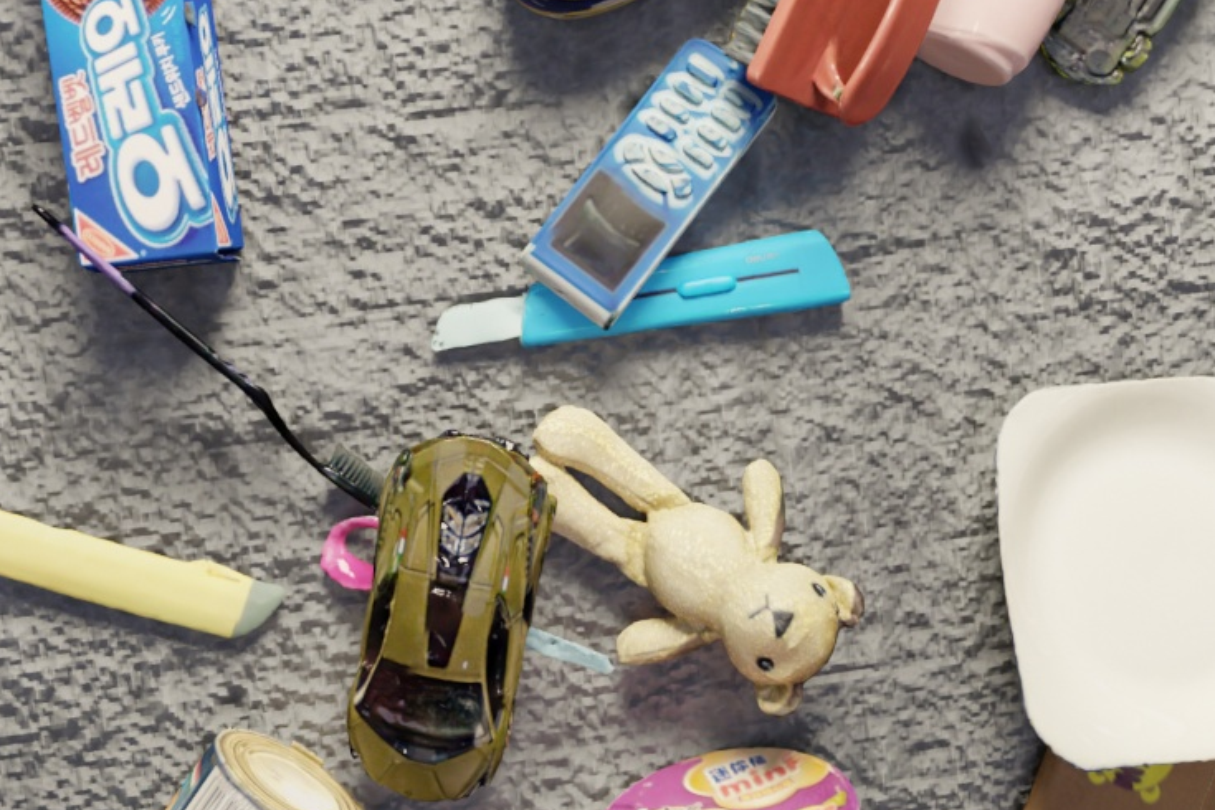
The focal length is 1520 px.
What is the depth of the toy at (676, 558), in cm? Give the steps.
Edges: (549, 491), (864, 601)
True size parallel to the image plane: about 14.0 cm
Size in pixels = sqrt((864 - 549)^2 + (601 - 491)^2) = 334 px
Depth = focal length * true size / size in pixels = 1520 * 14.0 / 334 = 63.7 cm
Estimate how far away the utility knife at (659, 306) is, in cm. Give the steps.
Edges: (433, 332), (843, 264)
True size parallel to the image plane: about 17.9 cm
Size in pixels = sqrt((843 - 433)^2 + (332 - 264)^2) = 416 px
Depth = focal length * true size / size in pixels = 1520 * 17.9 / 416 = 65.4 cm
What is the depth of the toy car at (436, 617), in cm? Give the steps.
Edges: (481, 437), (406, 797)
True size parallel to the image plane: about 14.9 cm
Size in pixels = sqrt((481 - 406)^2 + (797 - 437)^2) = 368 px
Depth = focal length * true size / size in pixels = 1520 * 14.9 / 368 = 61.5 cm
